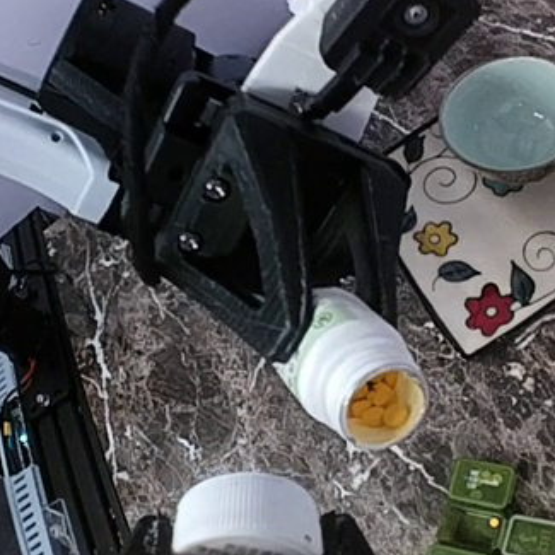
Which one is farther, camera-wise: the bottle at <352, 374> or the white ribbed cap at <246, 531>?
The bottle is more distant.
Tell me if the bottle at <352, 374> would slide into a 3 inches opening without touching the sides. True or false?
True
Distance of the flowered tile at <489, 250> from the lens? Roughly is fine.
That's 17 inches.
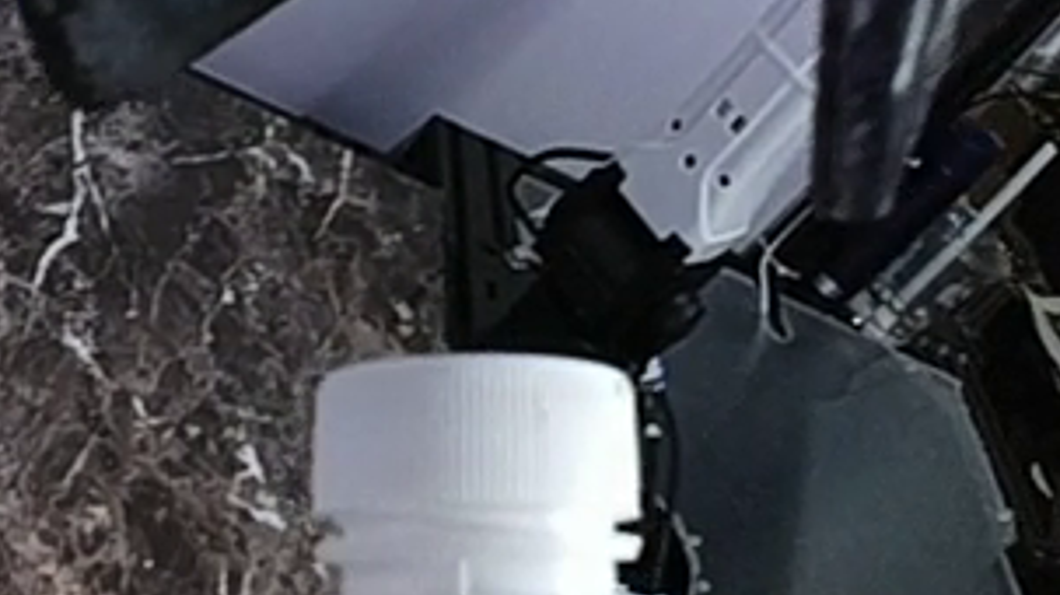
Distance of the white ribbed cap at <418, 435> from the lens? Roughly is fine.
That's 3 inches.
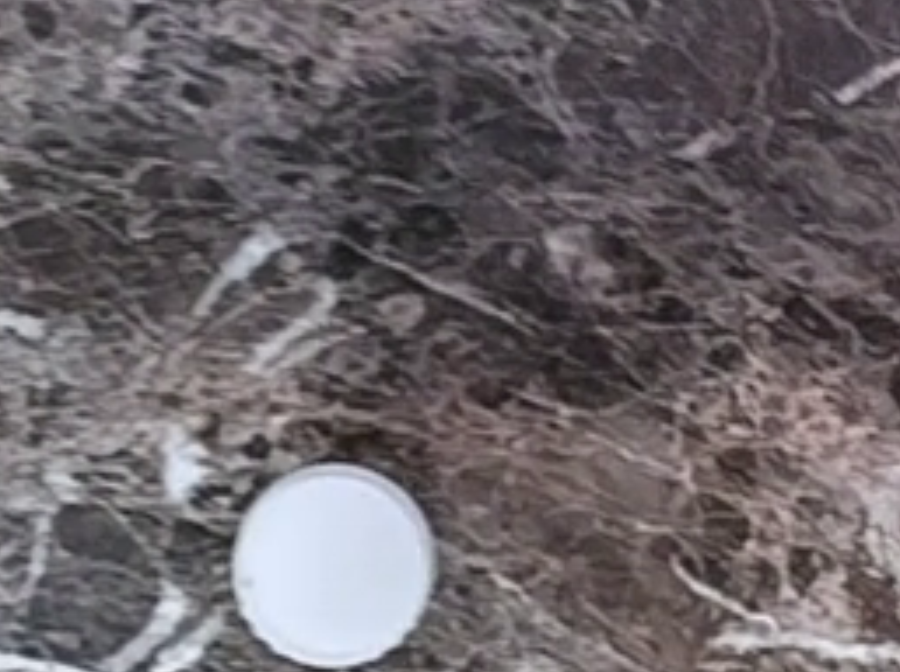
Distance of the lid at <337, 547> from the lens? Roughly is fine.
That's 7 inches.
